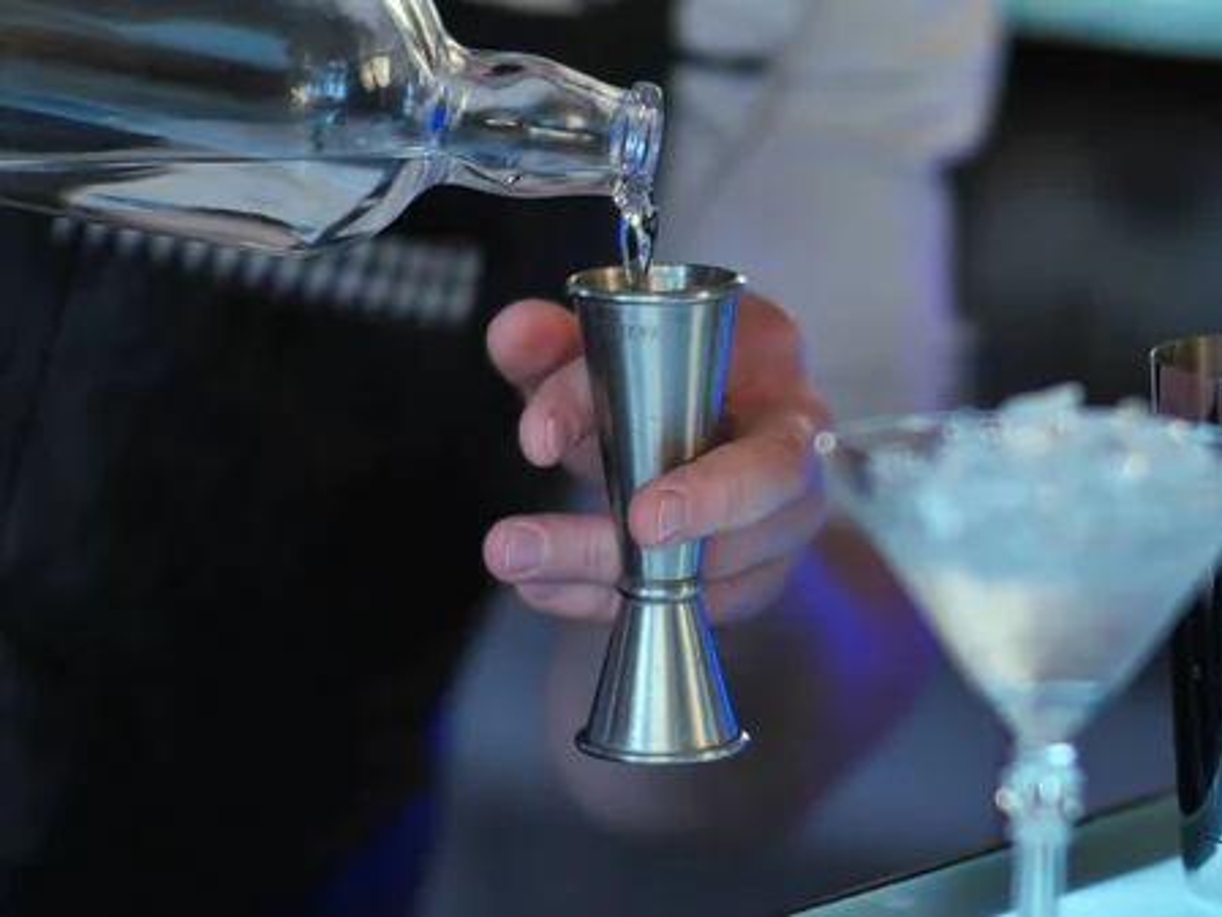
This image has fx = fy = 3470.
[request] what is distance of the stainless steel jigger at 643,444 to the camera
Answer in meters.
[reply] 0.833
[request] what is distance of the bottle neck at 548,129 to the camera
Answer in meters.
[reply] 0.800
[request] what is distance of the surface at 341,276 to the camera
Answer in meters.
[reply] 1.195
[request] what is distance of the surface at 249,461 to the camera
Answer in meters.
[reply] 1.189
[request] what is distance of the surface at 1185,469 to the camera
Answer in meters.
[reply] 0.710
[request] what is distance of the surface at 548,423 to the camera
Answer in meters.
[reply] 0.905
